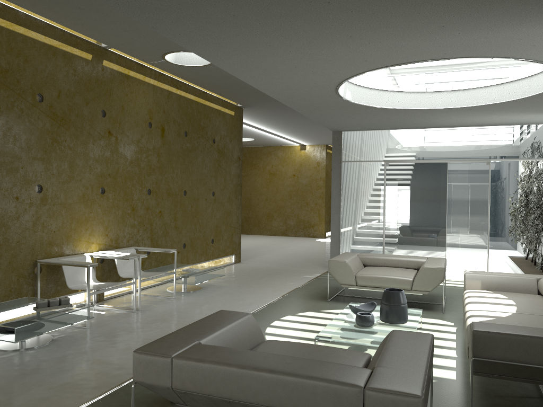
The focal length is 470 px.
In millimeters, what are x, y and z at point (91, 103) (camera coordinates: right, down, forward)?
(-2258, -1254, 5897)

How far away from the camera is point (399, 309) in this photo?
14.7ft

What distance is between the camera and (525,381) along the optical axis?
9.98 ft

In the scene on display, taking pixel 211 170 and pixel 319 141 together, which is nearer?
pixel 211 170

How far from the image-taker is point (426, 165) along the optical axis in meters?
8.44

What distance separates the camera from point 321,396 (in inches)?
83.0

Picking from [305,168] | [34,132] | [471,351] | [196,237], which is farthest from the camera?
[305,168]

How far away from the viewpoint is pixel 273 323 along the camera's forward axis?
521cm

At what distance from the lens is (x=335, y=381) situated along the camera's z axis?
6.89ft

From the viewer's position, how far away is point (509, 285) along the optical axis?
512cm

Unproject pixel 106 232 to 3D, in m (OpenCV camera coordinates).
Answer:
(-2.17, 0.39, 6.19)

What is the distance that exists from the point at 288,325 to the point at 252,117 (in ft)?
23.0

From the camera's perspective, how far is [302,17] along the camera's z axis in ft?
11.1

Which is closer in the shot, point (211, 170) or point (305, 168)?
point (211, 170)

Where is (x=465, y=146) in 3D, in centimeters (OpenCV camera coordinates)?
(340, -101, 824)

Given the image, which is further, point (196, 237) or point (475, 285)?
point (196, 237)

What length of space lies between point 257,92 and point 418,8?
5.51 meters

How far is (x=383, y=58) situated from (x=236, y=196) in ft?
19.4

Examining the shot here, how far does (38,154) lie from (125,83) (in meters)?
1.82

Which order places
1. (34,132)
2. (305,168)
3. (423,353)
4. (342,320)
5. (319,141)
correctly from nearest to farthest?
(423,353)
(342,320)
(34,132)
(319,141)
(305,168)

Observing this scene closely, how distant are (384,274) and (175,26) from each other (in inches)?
159

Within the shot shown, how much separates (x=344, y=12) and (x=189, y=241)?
5.57 m

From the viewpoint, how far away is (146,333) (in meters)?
4.75
